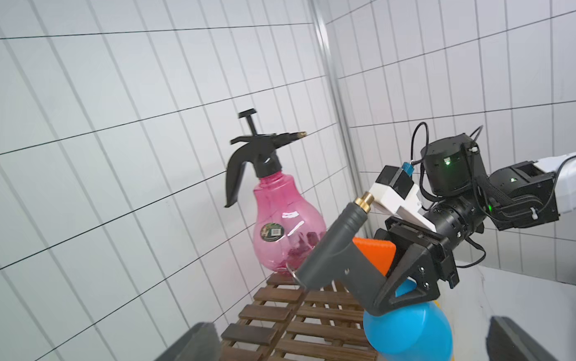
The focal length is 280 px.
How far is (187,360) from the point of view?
0.086m

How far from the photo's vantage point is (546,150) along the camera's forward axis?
0.552 meters

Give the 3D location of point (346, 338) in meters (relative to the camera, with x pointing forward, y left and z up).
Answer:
(0.504, -0.110, -0.269)

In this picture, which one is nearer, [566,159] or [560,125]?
[566,159]

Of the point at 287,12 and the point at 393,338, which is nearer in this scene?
the point at 393,338

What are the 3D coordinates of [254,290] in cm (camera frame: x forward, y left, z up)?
(83.1, 8.4, -29.0)

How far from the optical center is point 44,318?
0.543 metres

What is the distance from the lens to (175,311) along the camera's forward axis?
0.685 meters

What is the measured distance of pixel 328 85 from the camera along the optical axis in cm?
99.3

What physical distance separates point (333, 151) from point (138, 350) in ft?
2.499

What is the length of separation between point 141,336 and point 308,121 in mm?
692

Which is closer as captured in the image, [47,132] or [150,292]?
[47,132]

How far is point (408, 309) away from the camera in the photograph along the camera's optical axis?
0.291 m

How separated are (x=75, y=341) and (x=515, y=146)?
0.987 m

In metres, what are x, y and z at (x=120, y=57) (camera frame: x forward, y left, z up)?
(0.596, 0.309, 0.221)

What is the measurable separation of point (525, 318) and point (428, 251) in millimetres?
521

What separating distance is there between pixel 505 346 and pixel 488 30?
739mm

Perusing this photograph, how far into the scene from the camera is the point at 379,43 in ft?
2.532

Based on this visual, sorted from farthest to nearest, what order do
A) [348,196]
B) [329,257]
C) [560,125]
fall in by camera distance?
[348,196] > [560,125] > [329,257]

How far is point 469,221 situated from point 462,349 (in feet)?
1.349

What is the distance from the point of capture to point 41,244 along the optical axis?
53.7 centimetres

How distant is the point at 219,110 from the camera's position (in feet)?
2.422

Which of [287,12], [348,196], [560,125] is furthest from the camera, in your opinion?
[348,196]
